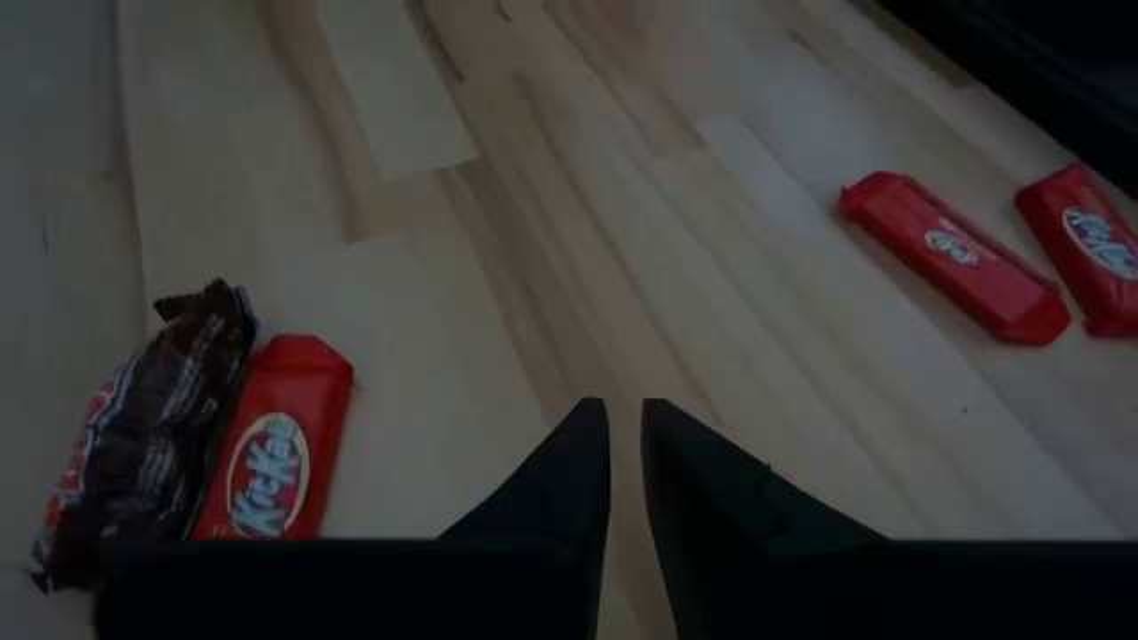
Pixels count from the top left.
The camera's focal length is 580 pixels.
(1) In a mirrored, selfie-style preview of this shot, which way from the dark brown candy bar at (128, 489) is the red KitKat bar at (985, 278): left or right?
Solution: left
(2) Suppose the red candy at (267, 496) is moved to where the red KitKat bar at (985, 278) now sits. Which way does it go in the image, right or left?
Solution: right
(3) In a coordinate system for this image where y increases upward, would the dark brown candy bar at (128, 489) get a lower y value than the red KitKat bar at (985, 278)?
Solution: yes
